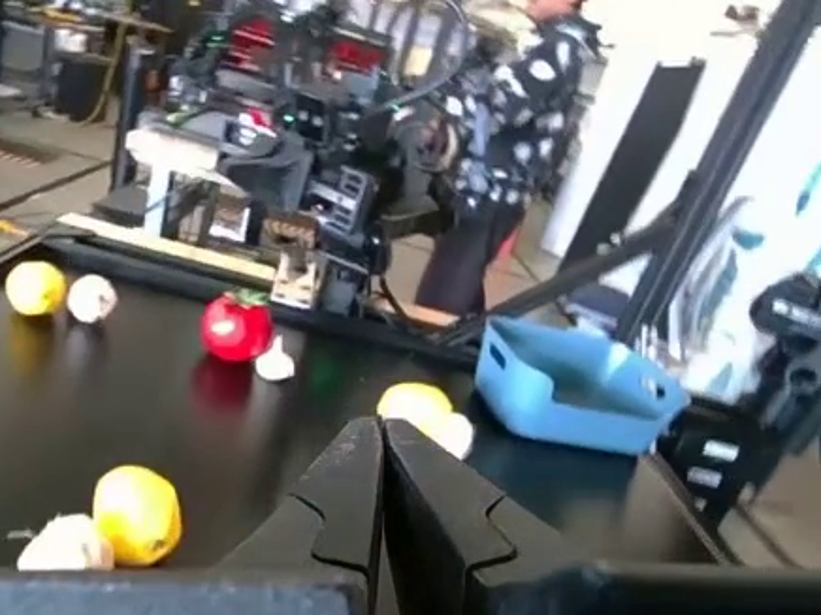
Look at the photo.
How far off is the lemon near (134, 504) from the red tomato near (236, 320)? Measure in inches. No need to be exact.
10 inches.
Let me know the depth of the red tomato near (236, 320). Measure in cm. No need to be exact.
58 centimetres.
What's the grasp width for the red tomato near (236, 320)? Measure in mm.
66 millimetres.
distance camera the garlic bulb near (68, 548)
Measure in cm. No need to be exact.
31 centimetres.
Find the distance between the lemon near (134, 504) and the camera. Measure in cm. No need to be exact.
34 centimetres.
